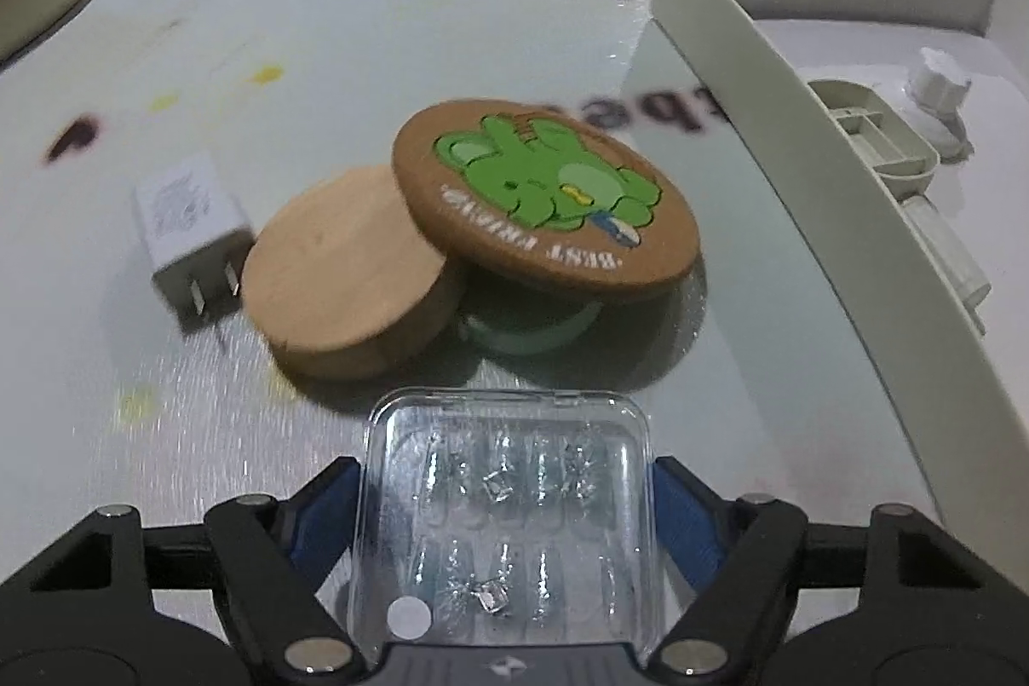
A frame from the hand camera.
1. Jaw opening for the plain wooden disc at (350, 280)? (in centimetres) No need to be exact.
about 5 centimetres
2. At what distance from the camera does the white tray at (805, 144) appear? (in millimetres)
about 190 millimetres
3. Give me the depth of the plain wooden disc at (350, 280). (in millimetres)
about 165 millimetres
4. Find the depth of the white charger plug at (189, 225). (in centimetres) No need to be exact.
about 18 centimetres
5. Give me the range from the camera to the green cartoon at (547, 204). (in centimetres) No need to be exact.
about 17 centimetres
